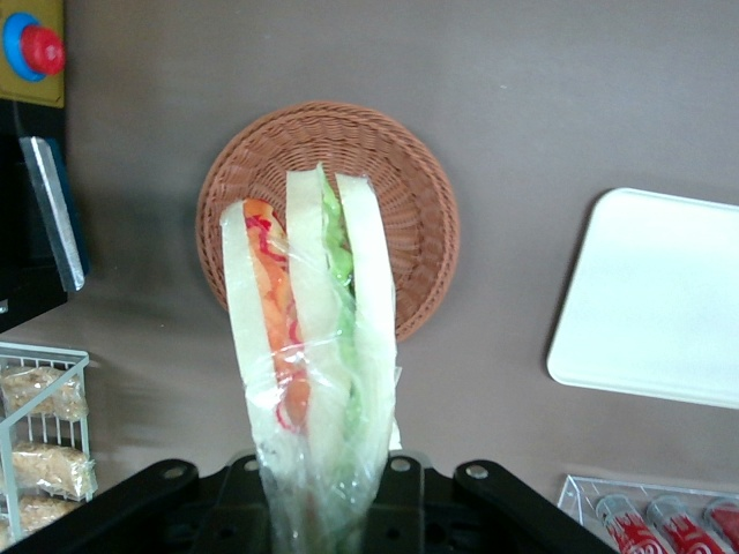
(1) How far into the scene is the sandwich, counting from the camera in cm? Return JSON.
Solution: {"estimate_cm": 12.1}
